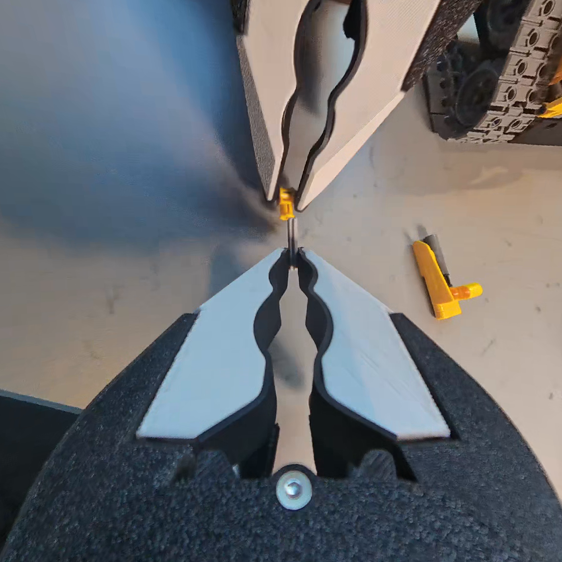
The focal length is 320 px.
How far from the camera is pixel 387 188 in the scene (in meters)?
0.187

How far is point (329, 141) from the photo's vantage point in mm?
130

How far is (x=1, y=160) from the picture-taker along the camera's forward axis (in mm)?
140

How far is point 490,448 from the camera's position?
0.194 feet

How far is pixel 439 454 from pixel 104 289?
136mm

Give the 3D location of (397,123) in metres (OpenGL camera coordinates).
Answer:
(0.074, 0.099, -0.197)

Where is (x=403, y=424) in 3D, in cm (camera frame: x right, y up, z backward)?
(2.5, -2.9, -6.4)

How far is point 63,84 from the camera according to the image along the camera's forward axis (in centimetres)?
15.1

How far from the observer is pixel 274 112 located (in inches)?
4.99

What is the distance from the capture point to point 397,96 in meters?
0.120

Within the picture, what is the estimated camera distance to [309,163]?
0.135 metres

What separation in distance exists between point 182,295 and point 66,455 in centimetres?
9.0

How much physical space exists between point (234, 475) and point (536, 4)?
0.726 feet

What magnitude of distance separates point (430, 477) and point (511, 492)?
1.3 cm

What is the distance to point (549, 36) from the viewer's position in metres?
0.151

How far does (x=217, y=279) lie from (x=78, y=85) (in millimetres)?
109

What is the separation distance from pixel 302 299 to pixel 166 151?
0.097 metres

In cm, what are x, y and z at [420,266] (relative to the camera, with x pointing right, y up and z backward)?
(8.2, 0.9, -18.1)
